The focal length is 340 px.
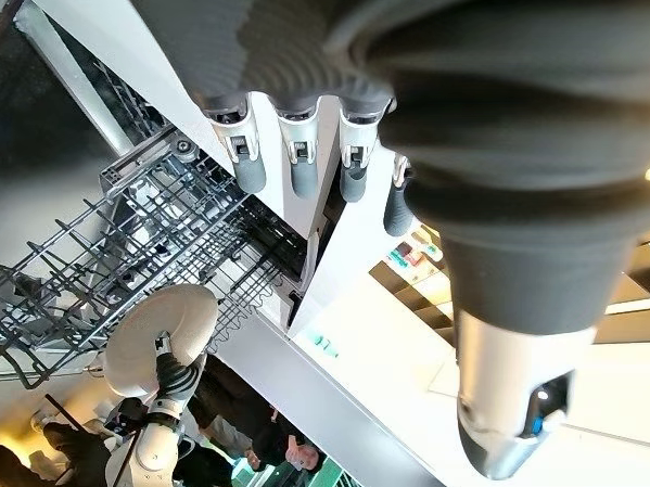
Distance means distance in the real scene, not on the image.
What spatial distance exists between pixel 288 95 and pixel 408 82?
0.047 metres

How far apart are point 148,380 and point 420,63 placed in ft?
1.763

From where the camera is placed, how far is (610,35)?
4.5 cm

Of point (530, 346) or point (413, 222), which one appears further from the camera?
point (413, 222)

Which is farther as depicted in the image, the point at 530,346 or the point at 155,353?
the point at 155,353

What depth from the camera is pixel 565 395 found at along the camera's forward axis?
0.262 ft

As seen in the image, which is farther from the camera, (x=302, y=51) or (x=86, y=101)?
(x=86, y=101)

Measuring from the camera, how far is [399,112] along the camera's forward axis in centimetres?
6.6

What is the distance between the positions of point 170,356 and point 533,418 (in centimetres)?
48.7

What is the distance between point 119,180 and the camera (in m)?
0.418

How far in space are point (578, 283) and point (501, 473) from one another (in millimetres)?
75

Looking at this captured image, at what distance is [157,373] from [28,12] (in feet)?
1.694

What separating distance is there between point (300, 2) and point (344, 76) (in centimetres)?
2.2

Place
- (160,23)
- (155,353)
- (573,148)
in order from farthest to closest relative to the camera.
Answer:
(155,353)
(160,23)
(573,148)

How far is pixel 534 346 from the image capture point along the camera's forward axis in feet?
0.228

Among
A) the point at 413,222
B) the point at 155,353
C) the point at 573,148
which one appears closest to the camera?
the point at 573,148

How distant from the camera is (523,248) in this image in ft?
0.193

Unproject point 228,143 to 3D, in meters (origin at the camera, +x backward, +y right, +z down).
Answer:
(-0.138, -0.038, -0.039)

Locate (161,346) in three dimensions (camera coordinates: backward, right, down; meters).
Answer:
(-0.486, -0.234, 0.148)

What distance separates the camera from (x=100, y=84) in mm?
601

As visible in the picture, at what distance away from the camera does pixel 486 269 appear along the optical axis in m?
0.066

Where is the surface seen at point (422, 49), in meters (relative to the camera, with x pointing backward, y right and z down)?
(-0.057, 0.016, -0.031)

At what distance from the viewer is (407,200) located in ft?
0.248
